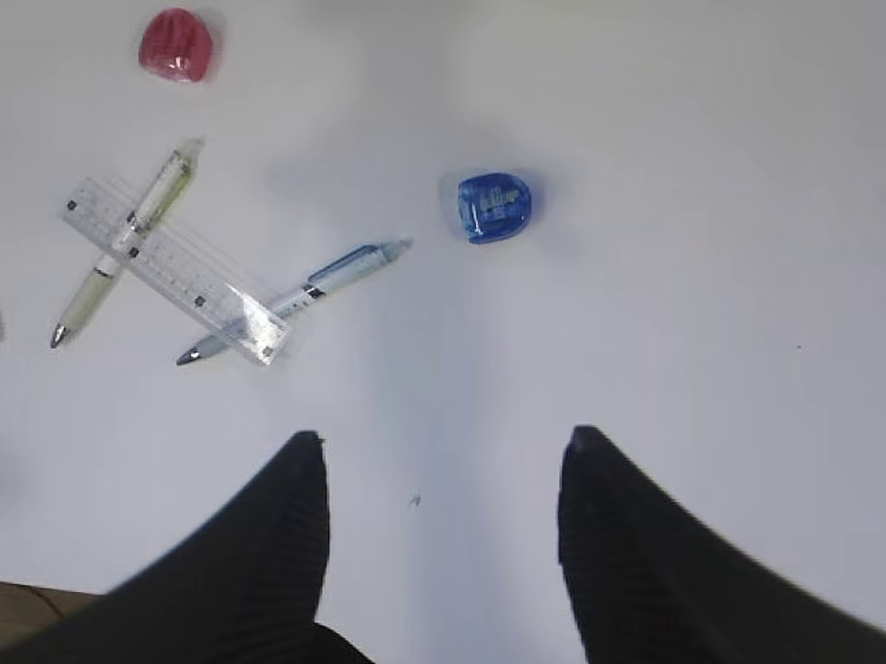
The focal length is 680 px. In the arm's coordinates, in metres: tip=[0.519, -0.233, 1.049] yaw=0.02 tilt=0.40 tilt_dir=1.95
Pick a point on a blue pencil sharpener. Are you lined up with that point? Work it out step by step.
Blue pencil sharpener: at (493, 199)
Spot straight below the gripper: (499, 323)
Gap right in the picture ≈ -0.003 m
Gap up in the picture ≈ 0.069 m
Picture right, in the arm's axes = (cos(yaw), sin(yaw)) = (cos(0.02), sin(0.02)) = (1.000, 0.020)
Picture up, in the arm's axes = (-sin(yaw), cos(yaw)) = (-0.020, 1.000)
Move = gap right × picture right + gap up × picture up = -0.003 × (1.000, 0.020) + 0.069 × (-0.020, 1.000) = (-0.004, 0.069) m
Target = tip + move = (0.519, -0.233) + (-0.004, 0.069) = (0.515, -0.164) m
Length of the move = √((-0.004)² + 0.069²) = 0.069 m
Lined up (within 0.02 m)? 0.069 ≥ 0.02, so no
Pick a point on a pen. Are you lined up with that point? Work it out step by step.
Pen: at (367, 259)
Spot straight below the gripper: (499, 323)
Gap right in the picture ≈ -0.075 m
Gap up in the picture ≈ 0.037 m
Picture right, in the arm's axes = (cos(yaw), sin(yaw)) = (cos(0.02), sin(0.02)) = (1.000, 0.020)
Picture up, in the arm's axes = (-sin(yaw), cos(yaw)) = (-0.020, 1.000)
Move = gap right × picture right + gap up × picture up = -0.075 × (1.000, 0.020) + 0.037 × (-0.020, 1.000) = (-0.076, 0.035) m
Target = tip + move = (0.519, -0.233) + (-0.076, 0.035) = (0.443, -0.198) m
Length of the move = √((-0.076)² + 0.035²) = 0.084 m
Lined up (within 0.02 m)? 0.084 ≥ 0.02, so no
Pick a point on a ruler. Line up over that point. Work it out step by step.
Ruler: at (97, 210)
Spot straight below the gripper: (499, 323)
Gap right in the picture ≈ -0.244 m
Gap up in the picture ≈ 0.067 m
Picture right, in the arm's axes = (cos(yaw), sin(yaw)) = (cos(0.02), sin(0.02)) = (1.000, 0.020)
Picture up, in the arm's axes = (-sin(yaw), cos(yaw)) = (-0.020, 1.000)
Move = gap right × picture right + gap up × picture up = -0.244 × (1.000, 0.020) + 0.067 × (-0.020, 1.000) = (-0.245, 0.062) m
Target = tip + move = (0.519, -0.233) + (-0.245, 0.062) = (0.274, -0.171) m
Length of the move = √((-0.245)² + 0.062²) = 0.253 m
Lined up already (within 0.02 m)? 0.253 ≥ 0.02, so no
